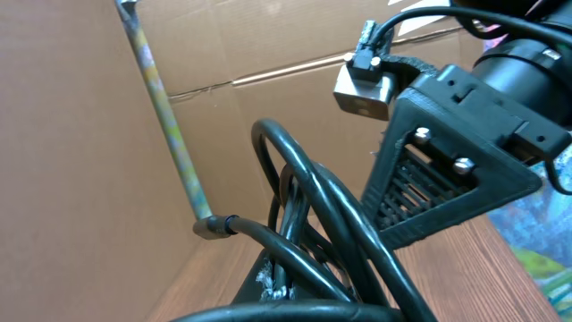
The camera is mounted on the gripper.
how far away is the spot at 71,136 from the camera in this shot
Round it. Say it as you would aloud.
twenty-two inches
How do the spot at 177,15 and the spot at 98,238 compare, which is closer to the camera?
the spot at 98,238
Distance from the spot at 98,238 to the spot at 415,29? Round it. Say it as you would aloud.
thirty-two inches
What is the Euclidean distance between the spot at 55,44 and the spot at 518,82? Round it. Say it as you would aloud.
twenty-eight inches
Give me the depth of the spot at 518,82. Round it. Say it as you would aloud.
six inches
